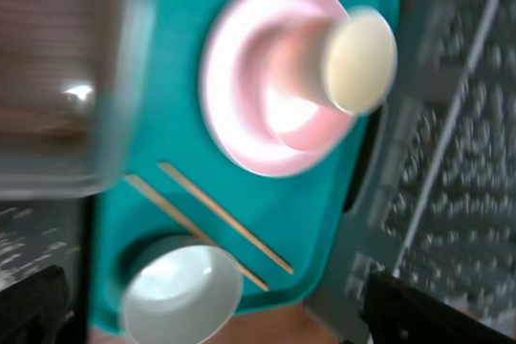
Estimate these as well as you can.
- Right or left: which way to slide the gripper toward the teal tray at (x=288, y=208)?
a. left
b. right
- b.
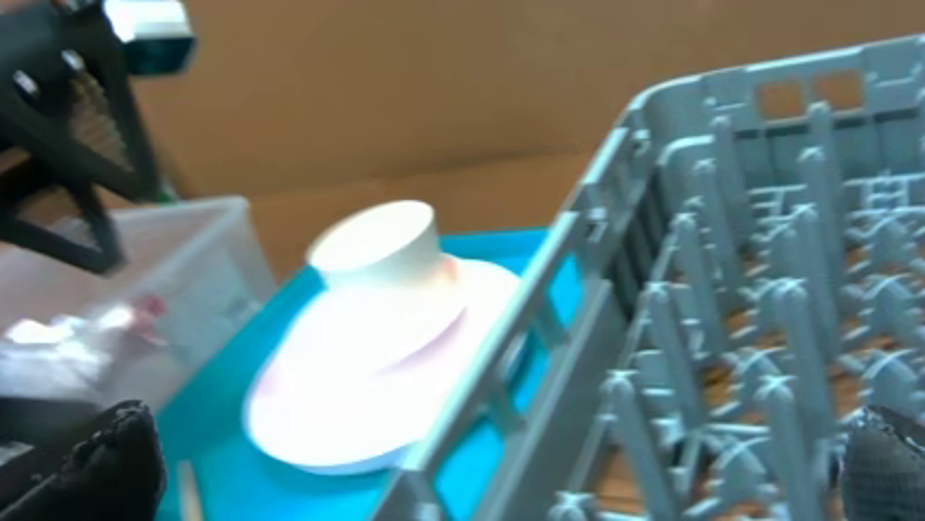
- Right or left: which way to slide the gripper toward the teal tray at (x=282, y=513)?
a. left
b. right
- a.
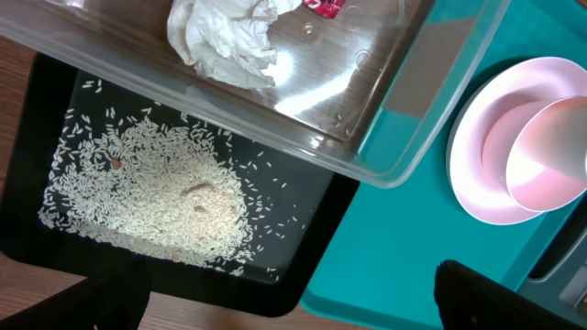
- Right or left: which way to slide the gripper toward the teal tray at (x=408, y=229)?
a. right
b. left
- a.
